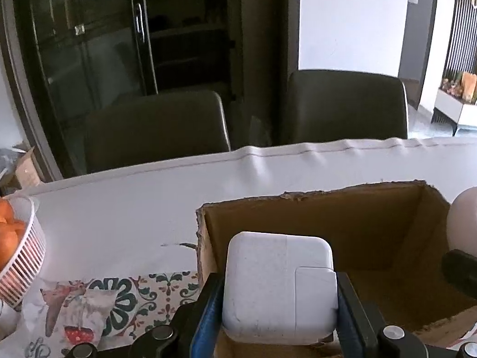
The true width of the white charger at (281,297) is 43 mm.
The z-distance from the camera to the white charger at (281,297) is 100 mm.
Seen from the camera, the cardboard box at (385,231) lies at a depth of 288 mm.
